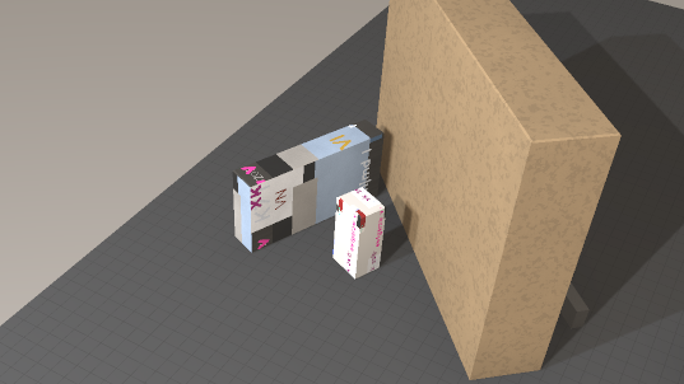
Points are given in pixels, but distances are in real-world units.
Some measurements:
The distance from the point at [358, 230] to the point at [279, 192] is 2 inches.
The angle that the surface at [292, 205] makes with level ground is 90°.
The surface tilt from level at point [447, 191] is 90°.
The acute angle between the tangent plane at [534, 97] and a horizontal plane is 0°.
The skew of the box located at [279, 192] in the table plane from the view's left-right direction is 38°.
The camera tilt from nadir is 52°.
